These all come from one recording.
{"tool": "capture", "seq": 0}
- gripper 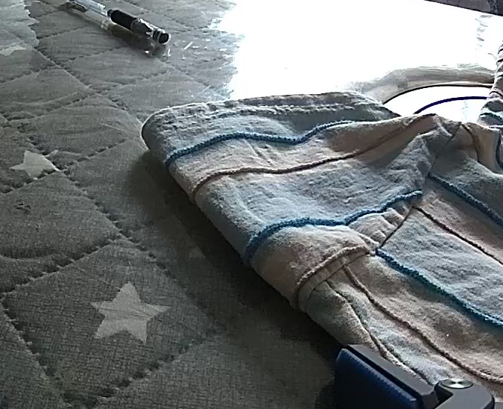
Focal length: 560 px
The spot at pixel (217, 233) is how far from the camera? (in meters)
0.207
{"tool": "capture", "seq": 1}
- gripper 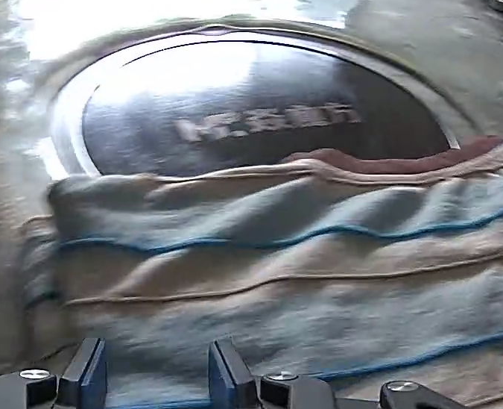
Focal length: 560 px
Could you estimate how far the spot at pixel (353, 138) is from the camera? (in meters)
0.325
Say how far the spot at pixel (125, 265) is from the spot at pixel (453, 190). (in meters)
0.173
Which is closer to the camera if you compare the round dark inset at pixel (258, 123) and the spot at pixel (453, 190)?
spot at pixel (453, 190)
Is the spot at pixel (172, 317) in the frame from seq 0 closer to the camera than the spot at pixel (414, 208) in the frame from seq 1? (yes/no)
yes
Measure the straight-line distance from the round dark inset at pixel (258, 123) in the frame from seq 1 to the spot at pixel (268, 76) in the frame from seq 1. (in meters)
0.062
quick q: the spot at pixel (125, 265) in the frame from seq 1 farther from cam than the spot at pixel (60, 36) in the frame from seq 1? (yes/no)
no
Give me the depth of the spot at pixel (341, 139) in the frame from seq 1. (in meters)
0.323
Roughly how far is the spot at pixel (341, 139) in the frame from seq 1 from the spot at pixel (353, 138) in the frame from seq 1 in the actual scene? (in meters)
0.008
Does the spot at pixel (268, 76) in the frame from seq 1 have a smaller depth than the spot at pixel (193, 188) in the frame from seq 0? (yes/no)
no
